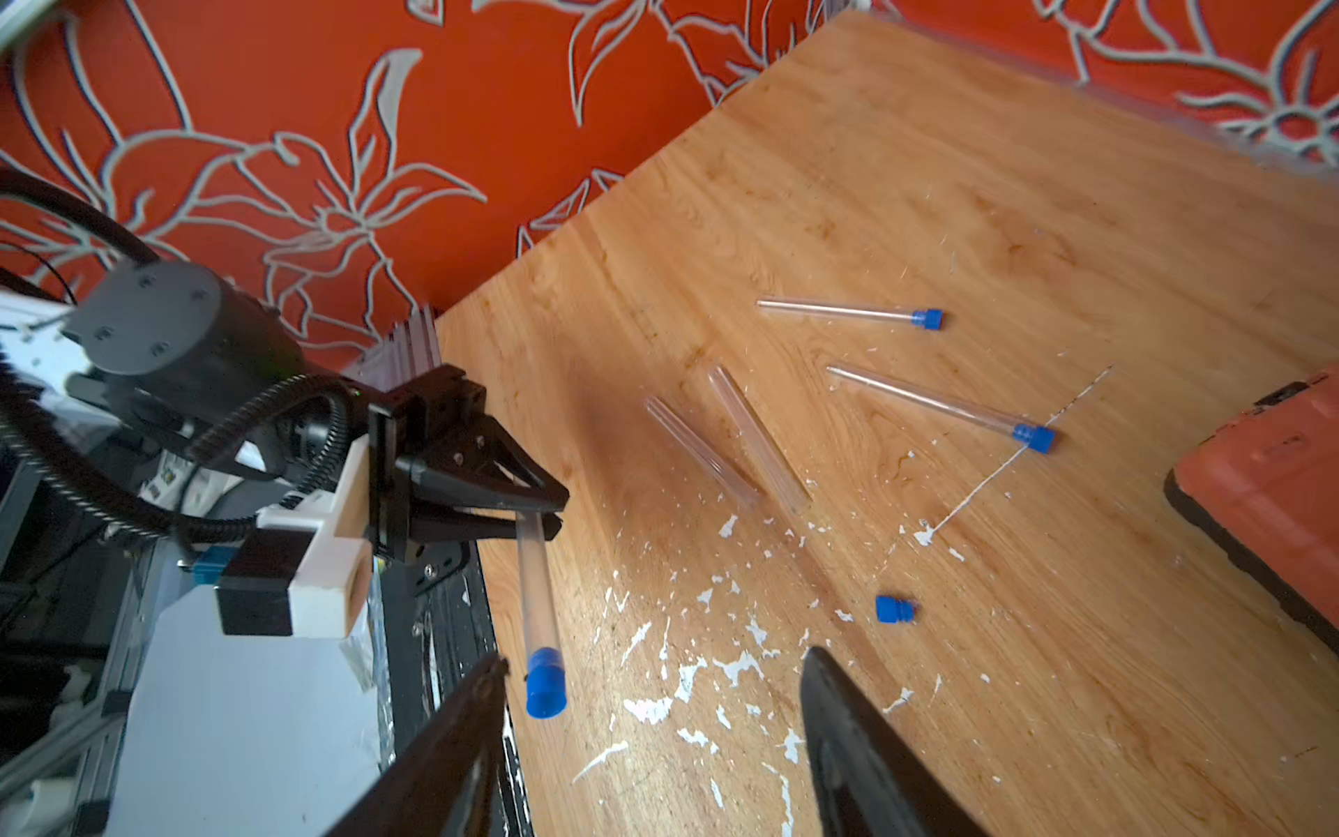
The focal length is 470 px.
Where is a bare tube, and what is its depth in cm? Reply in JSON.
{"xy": [778, 478], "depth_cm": 38.8}
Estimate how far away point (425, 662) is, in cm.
43.8
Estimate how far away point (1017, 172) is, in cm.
43.0
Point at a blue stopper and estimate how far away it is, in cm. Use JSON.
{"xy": [1039, 437], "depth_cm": 31.8}
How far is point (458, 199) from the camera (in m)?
0.640
